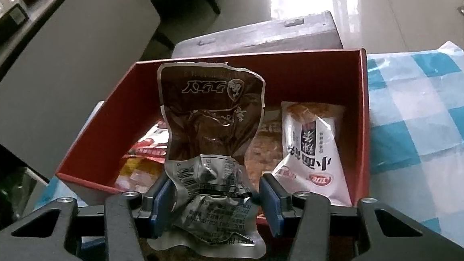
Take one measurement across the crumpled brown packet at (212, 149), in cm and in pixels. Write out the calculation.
Physical size ≈ 9.0 cm
Edge pixels: (206, 255), (217, 63)
Size in pixels = √((217 − 206)² + (255 − 63)²) = 192 px
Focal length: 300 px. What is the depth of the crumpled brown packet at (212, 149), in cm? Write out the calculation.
Depth = focal length × physical size ÷ size in pixels = 300 × 9.0 ÷ 192 = 14.1 cm
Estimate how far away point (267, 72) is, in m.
0.313
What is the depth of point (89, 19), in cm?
61.0
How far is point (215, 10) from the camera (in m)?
0.994
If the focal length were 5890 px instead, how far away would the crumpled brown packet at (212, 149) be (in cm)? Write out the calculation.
Depth = focal length × physical size ÷ size in pixels = 5890 × 9.0 ÷ 192 = 276.1 cm
